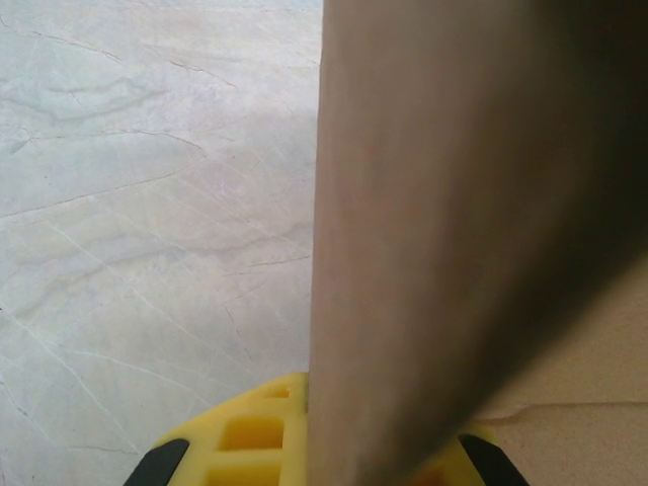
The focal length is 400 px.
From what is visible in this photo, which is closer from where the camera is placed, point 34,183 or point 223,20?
point 34,183

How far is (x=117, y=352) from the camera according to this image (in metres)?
0.158

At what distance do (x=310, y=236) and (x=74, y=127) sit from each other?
0.151m

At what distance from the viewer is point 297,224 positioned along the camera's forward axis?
7.57 inches

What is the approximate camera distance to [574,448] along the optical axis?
0.144m

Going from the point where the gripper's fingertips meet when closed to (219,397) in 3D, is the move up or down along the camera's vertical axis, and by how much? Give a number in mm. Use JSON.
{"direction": "down", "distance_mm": 23}

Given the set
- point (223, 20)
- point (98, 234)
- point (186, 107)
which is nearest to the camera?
point (98, 234)

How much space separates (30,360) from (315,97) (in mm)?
195

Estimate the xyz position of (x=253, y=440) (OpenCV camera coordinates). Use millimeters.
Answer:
(-12, 35, 71)

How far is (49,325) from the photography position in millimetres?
162

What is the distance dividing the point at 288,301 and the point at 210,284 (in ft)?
0.116

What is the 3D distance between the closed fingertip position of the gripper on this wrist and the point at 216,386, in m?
0.074

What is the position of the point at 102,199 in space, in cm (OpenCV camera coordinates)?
(-10.7, -2.2, 19.6)

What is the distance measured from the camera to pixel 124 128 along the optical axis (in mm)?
223

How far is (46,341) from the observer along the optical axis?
15.9 centimetres

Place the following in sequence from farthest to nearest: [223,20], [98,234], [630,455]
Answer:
[223,20]
[98,234]
[630,455]

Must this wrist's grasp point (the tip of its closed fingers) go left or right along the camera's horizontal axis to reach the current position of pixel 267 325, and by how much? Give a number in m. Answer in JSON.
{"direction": "left", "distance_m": 0.022}

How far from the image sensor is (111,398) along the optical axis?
14.9cm

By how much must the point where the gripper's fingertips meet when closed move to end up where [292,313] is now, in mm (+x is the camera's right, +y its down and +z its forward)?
(-12, -6, 76)

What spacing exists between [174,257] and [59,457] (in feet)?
0.278

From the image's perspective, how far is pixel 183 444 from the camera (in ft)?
0.198

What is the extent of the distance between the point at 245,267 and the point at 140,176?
7.9 cm

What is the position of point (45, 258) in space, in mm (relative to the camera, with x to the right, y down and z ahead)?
(-124, 7, 178)

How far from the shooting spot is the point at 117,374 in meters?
0.153

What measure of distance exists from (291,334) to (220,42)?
0.693 ft

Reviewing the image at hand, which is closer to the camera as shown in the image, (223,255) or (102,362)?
(102,362)

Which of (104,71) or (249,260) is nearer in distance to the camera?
(249,260)
